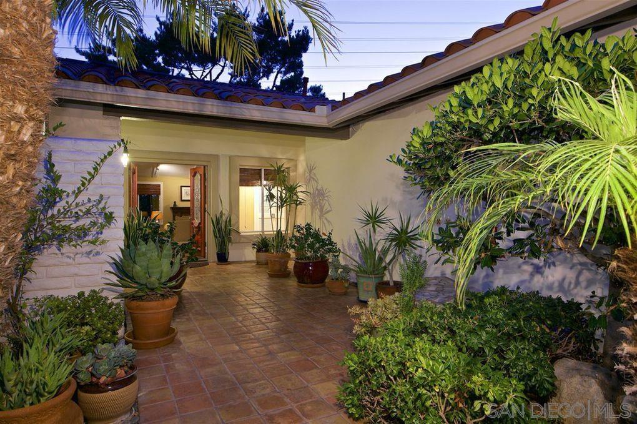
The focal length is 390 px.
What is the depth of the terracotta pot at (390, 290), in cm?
545.7
